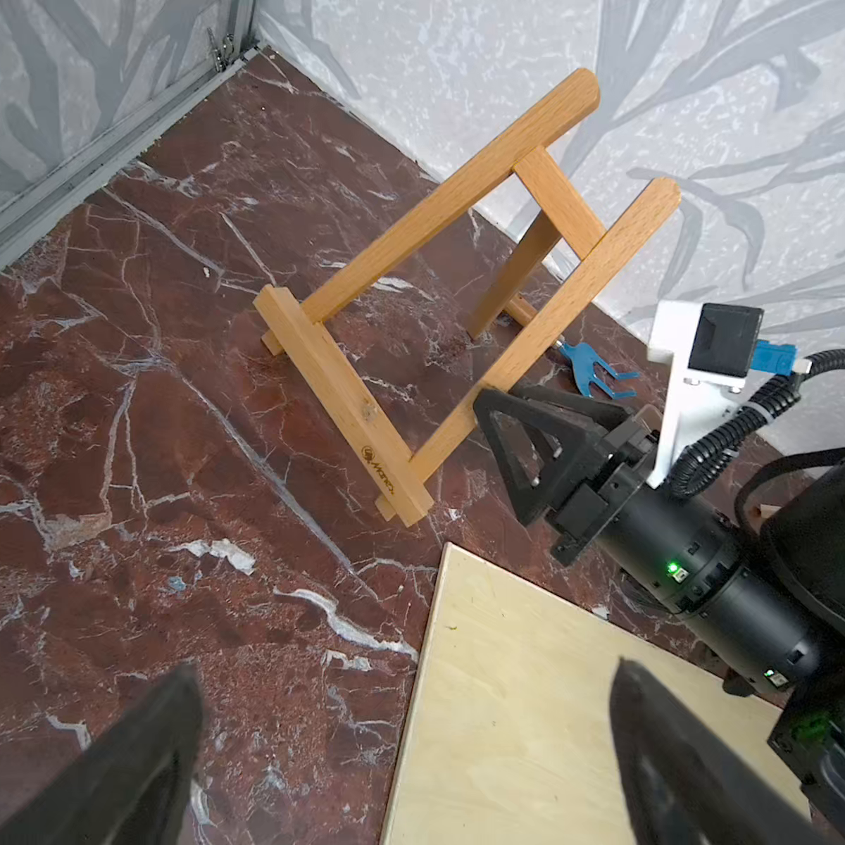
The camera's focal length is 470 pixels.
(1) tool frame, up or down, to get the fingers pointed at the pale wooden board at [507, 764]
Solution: down
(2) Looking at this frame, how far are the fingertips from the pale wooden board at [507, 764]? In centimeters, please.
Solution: 32.3 cm
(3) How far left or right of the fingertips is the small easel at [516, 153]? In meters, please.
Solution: 0.065 m right
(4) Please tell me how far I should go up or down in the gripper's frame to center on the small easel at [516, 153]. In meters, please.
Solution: 0.093 m up
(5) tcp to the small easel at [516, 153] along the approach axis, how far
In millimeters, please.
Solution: 246 mm
